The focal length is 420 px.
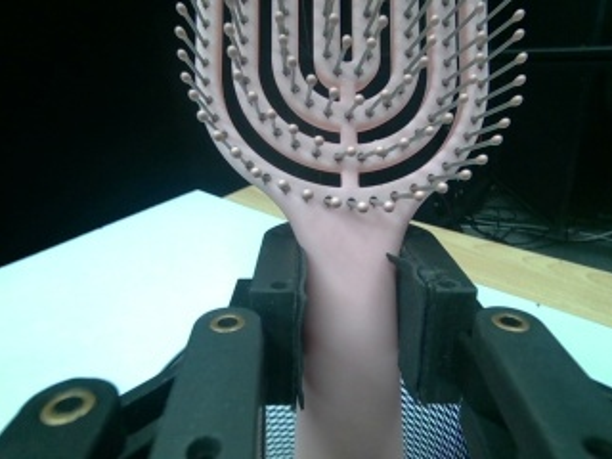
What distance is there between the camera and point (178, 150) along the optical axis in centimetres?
109.9

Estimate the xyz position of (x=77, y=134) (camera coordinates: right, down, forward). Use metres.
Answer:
(-0.507, -0.210, 0.923)

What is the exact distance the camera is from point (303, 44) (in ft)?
0.29

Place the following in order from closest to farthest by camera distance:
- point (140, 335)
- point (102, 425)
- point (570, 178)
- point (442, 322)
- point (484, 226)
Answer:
point (102, 425), point (442, 322), point (140, 335), point (570, 178), point (484, 226)

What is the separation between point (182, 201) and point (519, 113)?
4.906 feet

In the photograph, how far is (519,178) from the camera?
1674mm

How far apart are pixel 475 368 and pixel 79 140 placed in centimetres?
103.5

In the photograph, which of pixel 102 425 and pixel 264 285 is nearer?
pixel 102 425

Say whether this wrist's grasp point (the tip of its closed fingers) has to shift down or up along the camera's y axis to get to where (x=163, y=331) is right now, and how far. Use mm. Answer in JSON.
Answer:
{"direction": "down", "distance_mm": 64}

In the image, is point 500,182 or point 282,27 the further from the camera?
point 500,182

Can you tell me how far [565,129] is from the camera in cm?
134.8

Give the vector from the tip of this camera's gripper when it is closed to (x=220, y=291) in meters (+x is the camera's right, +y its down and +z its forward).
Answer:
(-0.076, 0.041, 0.210)

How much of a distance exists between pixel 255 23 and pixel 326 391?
79 mm

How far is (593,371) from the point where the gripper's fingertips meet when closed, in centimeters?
18.9

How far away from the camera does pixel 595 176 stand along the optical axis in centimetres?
148.0

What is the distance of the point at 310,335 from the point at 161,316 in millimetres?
239

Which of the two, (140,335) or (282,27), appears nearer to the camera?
(282,27)

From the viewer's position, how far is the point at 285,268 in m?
0.08

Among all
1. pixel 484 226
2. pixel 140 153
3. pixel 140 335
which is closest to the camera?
pixel 140 335

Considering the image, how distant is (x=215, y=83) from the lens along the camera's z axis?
0.09 m

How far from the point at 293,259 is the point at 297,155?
0.071ft

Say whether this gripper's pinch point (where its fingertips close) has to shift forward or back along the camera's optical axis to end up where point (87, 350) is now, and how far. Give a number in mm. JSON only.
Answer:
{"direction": "forward", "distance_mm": 163}

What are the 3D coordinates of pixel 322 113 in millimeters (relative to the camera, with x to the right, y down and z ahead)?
(3, -25, 89)

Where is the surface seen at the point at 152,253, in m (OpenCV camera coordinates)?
(-0.143, 0.022, 0.388)

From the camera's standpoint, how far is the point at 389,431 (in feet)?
0.30

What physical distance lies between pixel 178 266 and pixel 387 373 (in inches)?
11.85

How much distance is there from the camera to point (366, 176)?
0.300 ft
